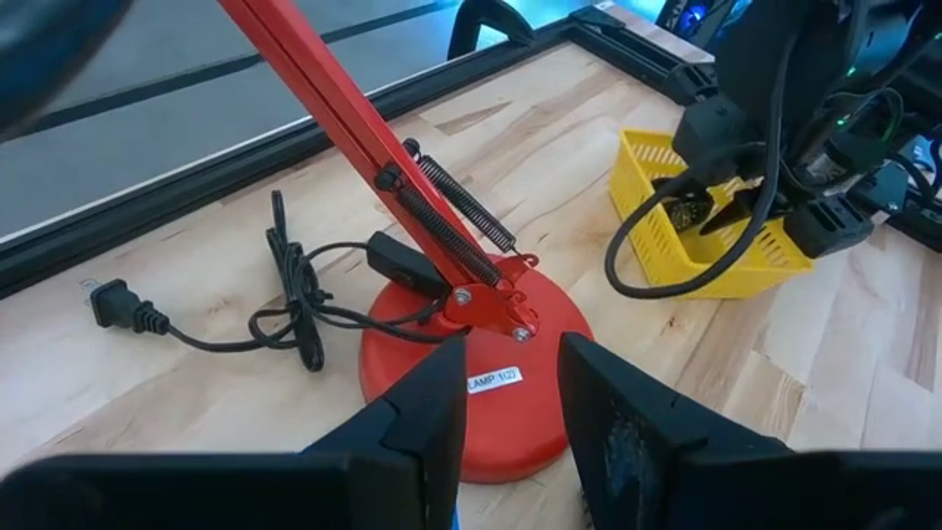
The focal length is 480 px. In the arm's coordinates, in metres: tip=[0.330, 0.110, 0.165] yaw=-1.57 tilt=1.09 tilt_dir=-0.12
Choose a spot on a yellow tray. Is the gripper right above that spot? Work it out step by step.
Yellow tray: at (674, 255)
Spot straight below the gripper: below the picture
Offset right in the picture ≈ 0.163 m
Offset up in the picture ≈ 0.177 m
Picture right, in the arm's axes = (cos(yaw), sin(yaw)) = (cos(-1.57), sin(-1.57)) = (0.001, -1.000)
Picture up, in the arm's axes = (-sin(yaw), cos(yaw)) = (1.000, 0.001)
Move = offset right · picture right + offset up · picture up = 0.163 · (0.001, -1.000) + 0.177 · (1.000, 0.001) = (0.177, -0.163) m
Target = tip + move = (0.330, 0.110) + (0.177, -0.163) = (0.507, -0.053) m
Length of the move = √(0.177² + (-0.163)²) = 0.241 m
Lined up (within 0.02 m)? 0.241 ≥ 0.02, so no
